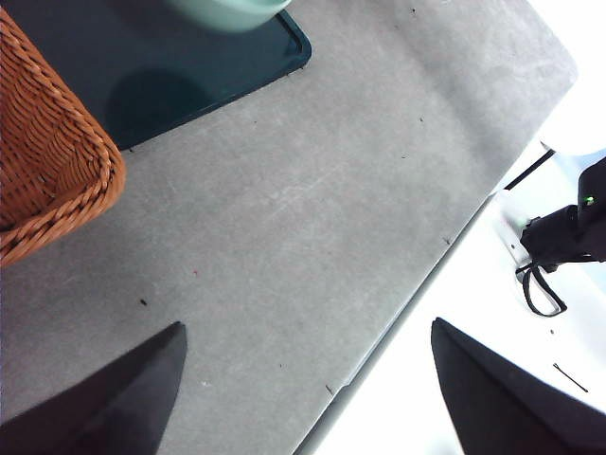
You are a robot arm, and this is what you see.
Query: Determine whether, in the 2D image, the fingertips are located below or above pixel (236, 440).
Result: above
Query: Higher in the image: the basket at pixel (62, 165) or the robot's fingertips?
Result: the basket at pixel (62, 165)
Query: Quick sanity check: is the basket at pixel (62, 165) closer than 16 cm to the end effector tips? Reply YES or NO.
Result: NO
